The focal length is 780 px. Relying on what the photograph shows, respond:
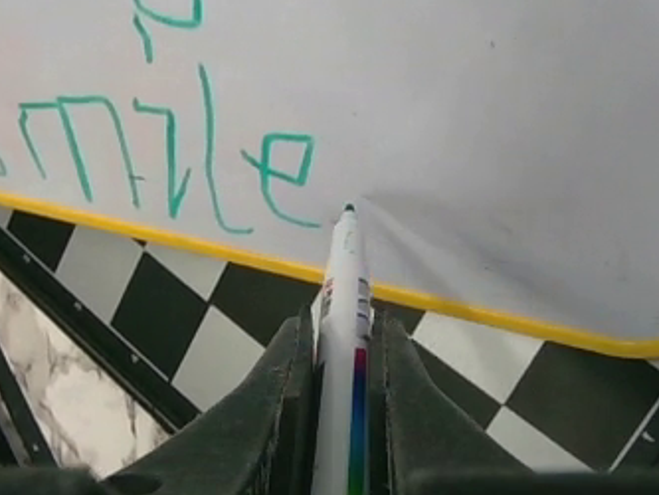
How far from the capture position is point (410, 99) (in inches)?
7.17

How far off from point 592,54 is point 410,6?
4.0cm

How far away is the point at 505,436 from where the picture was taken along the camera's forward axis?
230 mm

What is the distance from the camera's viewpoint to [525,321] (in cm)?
21.3

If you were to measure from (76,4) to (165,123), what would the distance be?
3.9 centimetres

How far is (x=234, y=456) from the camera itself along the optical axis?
8.5 centimetres

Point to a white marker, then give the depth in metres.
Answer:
[339,438], 0.108 metres

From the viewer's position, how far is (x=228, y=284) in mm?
280

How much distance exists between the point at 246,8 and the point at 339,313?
0.270ft

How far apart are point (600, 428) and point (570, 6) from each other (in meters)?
0.12

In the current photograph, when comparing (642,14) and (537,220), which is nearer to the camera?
(642,14)

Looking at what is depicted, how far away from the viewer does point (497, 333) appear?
0.756ft

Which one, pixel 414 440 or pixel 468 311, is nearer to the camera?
pixel 414 440

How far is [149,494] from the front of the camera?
7.1 centimetres

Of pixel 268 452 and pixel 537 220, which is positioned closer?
pixel 268 452

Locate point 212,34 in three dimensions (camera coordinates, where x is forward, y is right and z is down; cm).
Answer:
(19.5, -2.9, -5.3)

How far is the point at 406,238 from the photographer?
213 mm

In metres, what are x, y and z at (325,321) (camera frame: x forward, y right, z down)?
(0.145, -0.001, 0.014)
